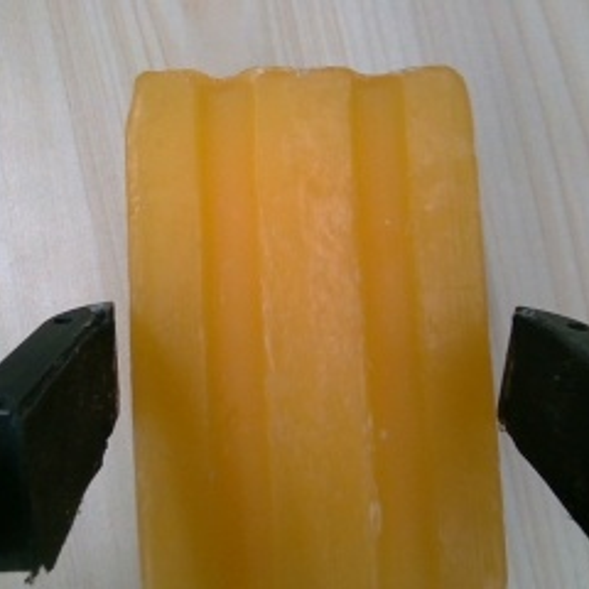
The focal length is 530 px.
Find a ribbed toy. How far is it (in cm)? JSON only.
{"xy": [307, 332], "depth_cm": 10.2}
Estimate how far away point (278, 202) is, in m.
0.103
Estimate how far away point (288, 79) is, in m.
0.107
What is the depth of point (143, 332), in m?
0.101
